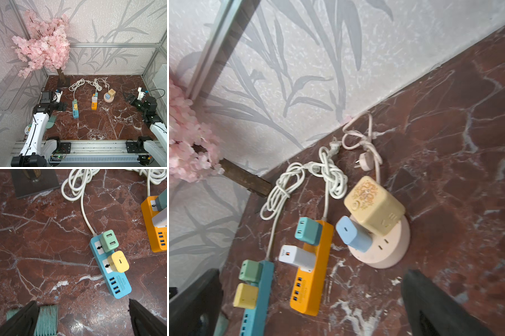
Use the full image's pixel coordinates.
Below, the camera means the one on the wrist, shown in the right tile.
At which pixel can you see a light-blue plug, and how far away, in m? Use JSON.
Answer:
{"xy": [353, 234], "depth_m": 0.285}

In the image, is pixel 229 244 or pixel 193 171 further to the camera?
pixel 229 244

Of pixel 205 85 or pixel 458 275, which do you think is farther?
pixel 205 85

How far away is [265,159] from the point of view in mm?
834

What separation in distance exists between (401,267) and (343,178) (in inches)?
7.35

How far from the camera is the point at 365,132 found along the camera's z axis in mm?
503

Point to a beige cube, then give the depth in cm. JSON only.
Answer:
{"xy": [374, 209], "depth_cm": 26.5}

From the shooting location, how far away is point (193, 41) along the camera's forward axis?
456mm

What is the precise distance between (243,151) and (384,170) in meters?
0.664

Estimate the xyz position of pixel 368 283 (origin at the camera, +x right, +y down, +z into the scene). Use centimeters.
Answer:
(4.8, 17.3, 31.0)

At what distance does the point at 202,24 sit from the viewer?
0.425 m

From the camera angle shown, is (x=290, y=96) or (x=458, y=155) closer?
(x=458, y=155)

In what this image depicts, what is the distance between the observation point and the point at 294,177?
0.646 metres

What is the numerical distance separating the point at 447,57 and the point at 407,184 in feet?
0.954

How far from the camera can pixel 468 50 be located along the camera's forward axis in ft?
1.338

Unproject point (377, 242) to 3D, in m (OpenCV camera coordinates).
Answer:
(0.060, 0.107, 0.302)

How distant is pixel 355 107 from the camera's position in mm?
582

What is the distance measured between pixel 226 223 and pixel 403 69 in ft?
2.843

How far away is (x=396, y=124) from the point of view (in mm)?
441
